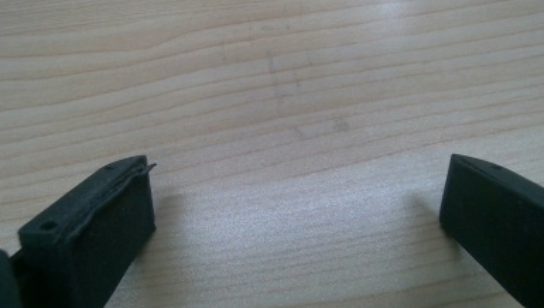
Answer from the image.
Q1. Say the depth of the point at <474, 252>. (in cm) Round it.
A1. 8 cm

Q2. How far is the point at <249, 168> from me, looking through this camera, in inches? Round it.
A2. 4 in

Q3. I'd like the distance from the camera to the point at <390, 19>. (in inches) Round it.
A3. 6 in

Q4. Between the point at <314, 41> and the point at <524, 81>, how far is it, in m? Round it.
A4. 0.09 m

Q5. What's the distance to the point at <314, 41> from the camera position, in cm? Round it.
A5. 14 cm

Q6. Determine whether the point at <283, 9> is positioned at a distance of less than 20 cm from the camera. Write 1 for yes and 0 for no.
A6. 1

